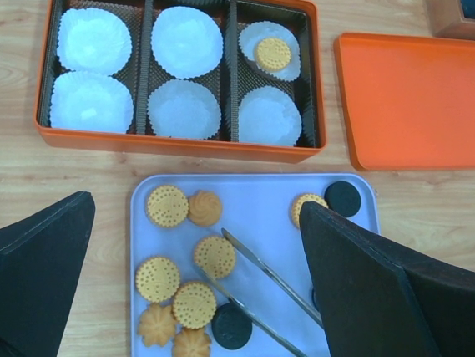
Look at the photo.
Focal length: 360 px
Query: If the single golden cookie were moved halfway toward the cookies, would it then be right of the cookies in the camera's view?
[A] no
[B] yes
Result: B
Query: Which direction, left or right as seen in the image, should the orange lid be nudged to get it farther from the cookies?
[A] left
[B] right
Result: B
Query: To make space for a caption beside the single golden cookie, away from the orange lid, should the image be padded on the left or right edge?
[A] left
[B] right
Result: A
